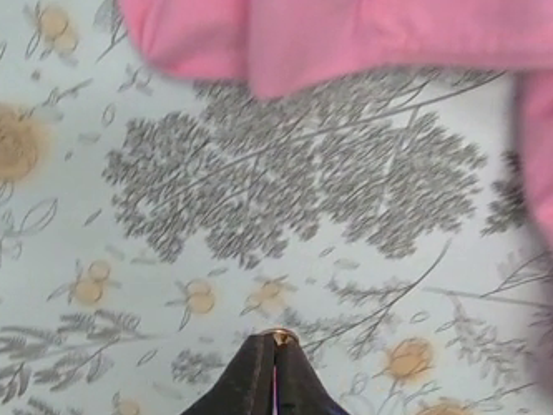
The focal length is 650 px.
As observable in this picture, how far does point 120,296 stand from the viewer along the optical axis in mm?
273

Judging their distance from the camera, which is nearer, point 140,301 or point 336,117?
point 336,117

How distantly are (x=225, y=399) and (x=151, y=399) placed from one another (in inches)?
7.88

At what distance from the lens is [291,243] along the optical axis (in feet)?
0.86

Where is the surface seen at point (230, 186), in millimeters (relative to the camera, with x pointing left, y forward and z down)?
(18, 257, -8)

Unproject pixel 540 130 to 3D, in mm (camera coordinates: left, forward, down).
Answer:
(-92, 229, -27)

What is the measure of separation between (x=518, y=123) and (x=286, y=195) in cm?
9.0

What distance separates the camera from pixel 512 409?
0.28m

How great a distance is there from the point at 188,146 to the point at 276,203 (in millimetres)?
40

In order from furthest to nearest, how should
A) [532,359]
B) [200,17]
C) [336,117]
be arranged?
[532,359] > [336,117] > [200,17]

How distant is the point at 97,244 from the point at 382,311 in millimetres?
121

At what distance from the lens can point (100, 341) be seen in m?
0.28

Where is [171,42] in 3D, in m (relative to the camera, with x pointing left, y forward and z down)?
(0.035, 0.228, -0.056)

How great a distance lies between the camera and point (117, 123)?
25.2cm

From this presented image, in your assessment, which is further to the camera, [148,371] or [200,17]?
[148,371]

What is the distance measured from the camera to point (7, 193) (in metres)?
0.26

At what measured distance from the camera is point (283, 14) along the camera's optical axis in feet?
0.72

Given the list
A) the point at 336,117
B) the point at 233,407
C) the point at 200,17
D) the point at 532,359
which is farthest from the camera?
the point at 532,359

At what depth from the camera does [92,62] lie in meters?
0.25

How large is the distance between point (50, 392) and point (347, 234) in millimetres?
153

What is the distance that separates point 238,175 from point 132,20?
6.7cm

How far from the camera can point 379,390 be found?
0.28 meters

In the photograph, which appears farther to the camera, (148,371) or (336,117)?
(148,371)
